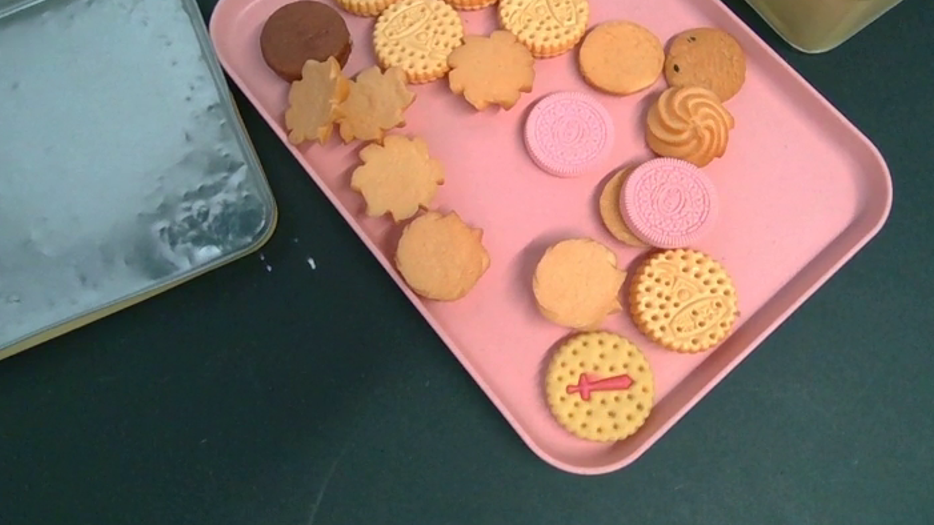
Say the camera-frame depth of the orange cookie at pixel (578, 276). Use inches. Approximately 10 inches.
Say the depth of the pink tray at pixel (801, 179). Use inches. Approximately 11 inches.
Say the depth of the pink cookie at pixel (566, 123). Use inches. Approximately 11 inches.
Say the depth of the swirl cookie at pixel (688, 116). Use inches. Approximately 11 inches.
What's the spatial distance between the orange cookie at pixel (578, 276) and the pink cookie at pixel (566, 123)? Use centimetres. I get 8 centimetres.
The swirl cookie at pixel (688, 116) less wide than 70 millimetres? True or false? true
